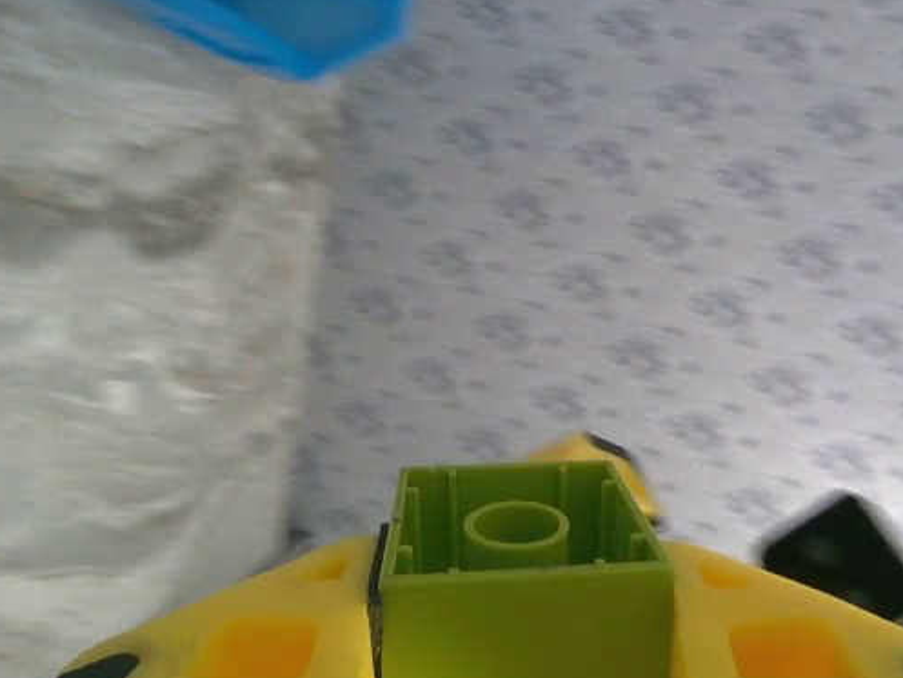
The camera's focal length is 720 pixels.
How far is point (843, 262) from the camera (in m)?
0.616
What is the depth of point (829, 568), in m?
0.227
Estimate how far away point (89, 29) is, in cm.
34.7
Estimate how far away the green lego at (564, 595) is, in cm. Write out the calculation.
Physical span ≈ 3.0 cm
Edges: (381, 604), (675, 591)
Span in pixels = √((675 − 381)² + (604 − 591)²) = 294 px
Depth = focal length × physical span ÷ span in pixels = 720 × 3.0 ÷ 294 = 7.3 cm
